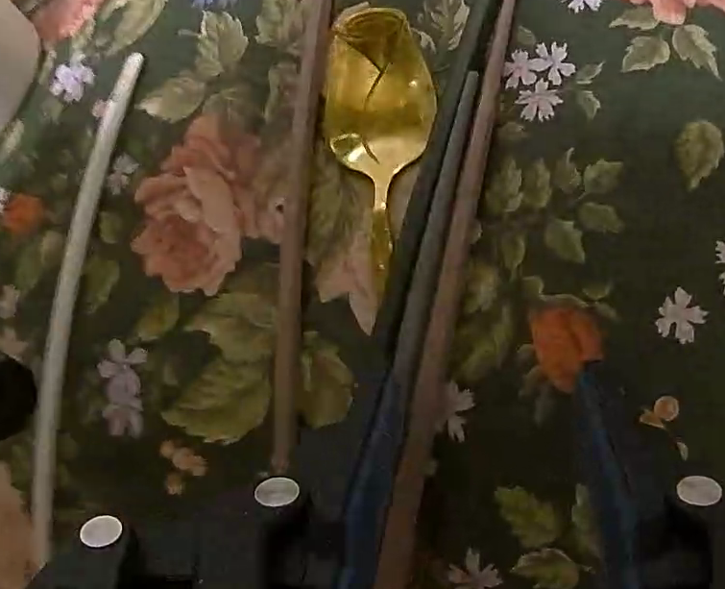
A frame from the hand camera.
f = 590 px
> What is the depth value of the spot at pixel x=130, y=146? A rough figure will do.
20 centimeters
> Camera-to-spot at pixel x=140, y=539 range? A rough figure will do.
8 centimeters
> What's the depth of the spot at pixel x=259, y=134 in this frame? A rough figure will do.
18 centimeters
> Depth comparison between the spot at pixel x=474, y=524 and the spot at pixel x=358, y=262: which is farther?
The spot at pixel x=358, y=262
